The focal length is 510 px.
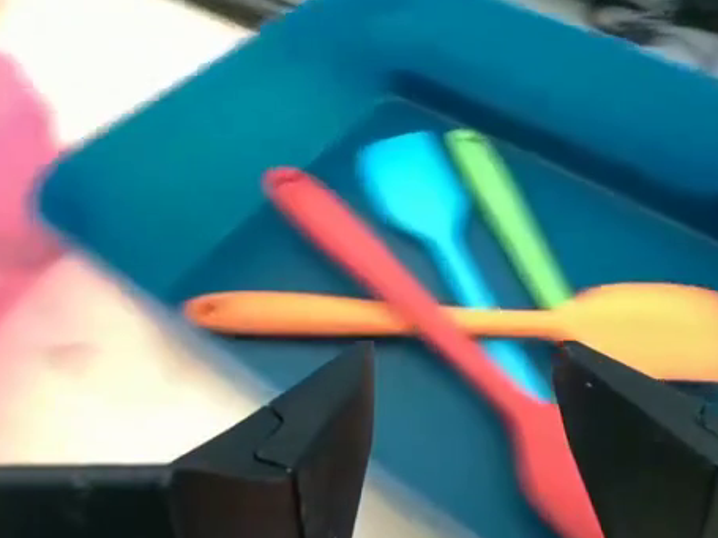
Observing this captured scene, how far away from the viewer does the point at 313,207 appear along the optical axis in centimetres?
21.9

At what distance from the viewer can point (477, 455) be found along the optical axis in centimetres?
17.4

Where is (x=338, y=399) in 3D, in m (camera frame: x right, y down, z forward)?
(-0.003, 0.020, 0.077)

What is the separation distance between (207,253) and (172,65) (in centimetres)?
14.5

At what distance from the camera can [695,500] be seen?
0.057m

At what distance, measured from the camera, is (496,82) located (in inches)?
9.39

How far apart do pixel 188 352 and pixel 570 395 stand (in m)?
0.153

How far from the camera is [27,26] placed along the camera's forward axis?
336mm

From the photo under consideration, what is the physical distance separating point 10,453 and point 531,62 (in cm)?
25.1

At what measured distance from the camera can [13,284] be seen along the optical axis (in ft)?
0.704

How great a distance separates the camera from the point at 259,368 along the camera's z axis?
19.6cm

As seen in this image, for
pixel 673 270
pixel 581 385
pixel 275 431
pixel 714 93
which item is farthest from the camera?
pixel 673 270

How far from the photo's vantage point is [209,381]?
0.645ft

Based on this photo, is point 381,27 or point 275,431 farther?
point 381,27

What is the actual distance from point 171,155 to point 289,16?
0.077 meters

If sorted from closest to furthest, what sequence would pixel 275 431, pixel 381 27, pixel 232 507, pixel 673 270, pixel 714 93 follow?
1. pixel 232 507
2. pixel 275 431
3. pixel 714 93
4. pixel 673 270
5. pixel 381 27

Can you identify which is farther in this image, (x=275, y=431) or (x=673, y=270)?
(x=673, y=270)

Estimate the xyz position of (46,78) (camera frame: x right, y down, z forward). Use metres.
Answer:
(-0.174, -0.107, 0.306)

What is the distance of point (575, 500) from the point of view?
0.151 m

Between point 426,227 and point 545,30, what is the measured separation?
0.097 m

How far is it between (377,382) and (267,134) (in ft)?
0.390

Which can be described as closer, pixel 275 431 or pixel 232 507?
pixel 232 507

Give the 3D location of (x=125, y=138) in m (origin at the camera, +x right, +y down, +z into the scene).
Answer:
(-0.079, -0.045, 0.183)
